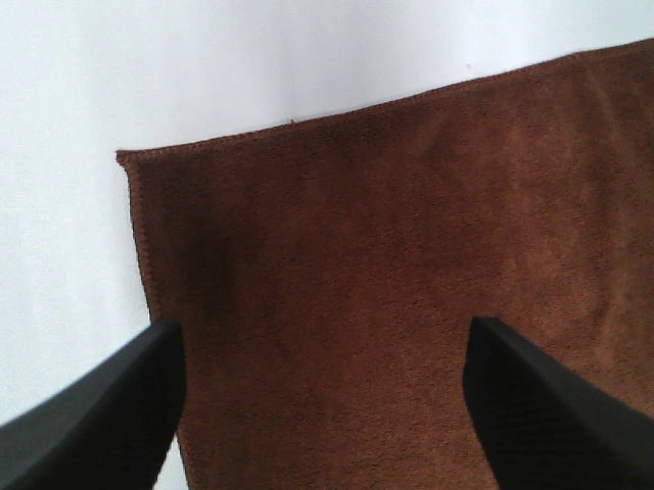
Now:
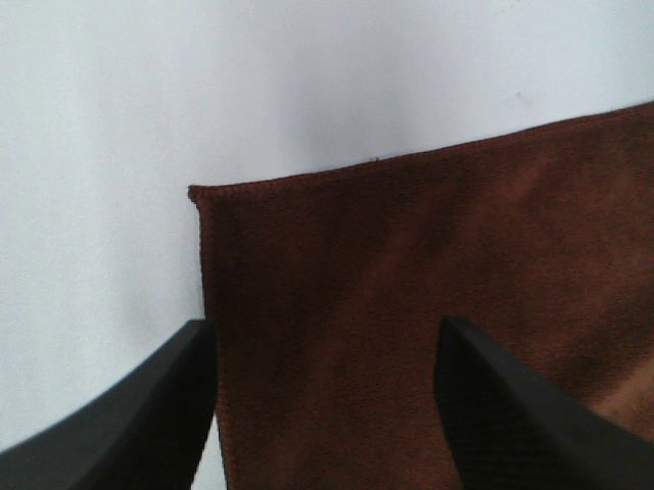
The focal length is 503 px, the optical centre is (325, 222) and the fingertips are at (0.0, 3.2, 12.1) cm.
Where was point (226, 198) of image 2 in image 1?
[152, 160]
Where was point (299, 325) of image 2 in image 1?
[229, 271]
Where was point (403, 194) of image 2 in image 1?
[315, 152]
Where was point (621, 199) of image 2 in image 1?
[512, 150]
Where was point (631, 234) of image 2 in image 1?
[520, 181]
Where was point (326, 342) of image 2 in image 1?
[255, 285]
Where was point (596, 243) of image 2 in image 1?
[489, 189]
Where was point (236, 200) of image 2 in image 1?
[162, 162]
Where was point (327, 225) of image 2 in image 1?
[247, 181]
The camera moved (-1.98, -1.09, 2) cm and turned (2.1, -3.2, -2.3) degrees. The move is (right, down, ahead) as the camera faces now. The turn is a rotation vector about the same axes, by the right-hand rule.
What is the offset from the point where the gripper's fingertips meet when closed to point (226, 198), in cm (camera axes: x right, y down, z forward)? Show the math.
Same point in image 1: (152, 160)
Lens distortion: small
With the camera's turn undone = (152, 160) rotated by (-2.1, 3.2, 2.3) degrees = (186, 173)
Parallax in x = 186 − 226 = -40 px
Pixels from centre = 186 − 325 = -139 px
Depth = (focal length × move right − pixels from centre × move ahead) ÷ parallax = (503 × (-1.98) − (-139) × 2) ÷ (-40) = (-995.94 − (-278)) ÷ (-40) = -717.94 ÷ (-40) = 17.9 cm
Right of the camera = (x − centre x) × depth ÷ focal length = (226 − 325) × 17.9 ÷ 503 = -3.5 cm
Down from the camera = (y − centre y) × depth ÷ focal length = (198 − 222) × 17.9 ÷ 503 = -0.9 cm
From the fingertips = (right, down, depth) − fingertips = (-3.5, -0.9, 17.9) − (0.0, 3.2, 12.1) = (-3.5, -4.1, 5.8) cm
Would the fingertips close on that exact spot? no
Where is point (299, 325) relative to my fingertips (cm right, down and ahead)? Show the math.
Same point in image 1: (229, 271)
Lens distortion: small
With the camera's turn undone = (229, 271) rotated by (-2.1, 3.2, 2.3) degrees = (255, 286)
Parallax in x = 255 − 299 = -44 px
Pixels from centre = 255 − 325 = -70 px
Depth = (focal length × move right − pixels from centre × move ahead) ÷ parallax = (503 × (-1.98) − (-70) × 2) ÷ (-44) = (-995.94 − (-140)) ÷ (-44) = -855.94 ÷ (-44) = 19.5 cm
Right of the camera = (x − centre x) × depth ÷ focal length = (299 − 325) × 19.5 ÷ 503 = -1.0 cm
Down from the camera = (y − centre y) × depth ÷ focal length = (325 − 222) × 19.5 ÷ 503 = 4.0 cm
From the fingertips = (right, down, depth) − fingertips = (-1.0, 4.0, 19.5) − (0.0, 3.2, 12.1) = (-1.0, 0.8, 7.4) cm
Would the fingertips close on that exact spot? no
